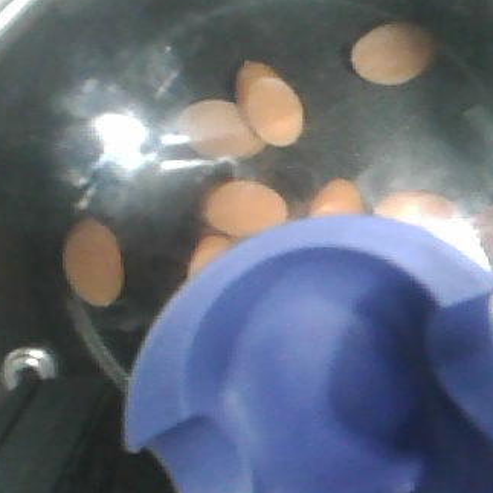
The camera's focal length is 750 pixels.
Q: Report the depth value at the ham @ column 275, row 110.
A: Its depth is about 22.6 cm.
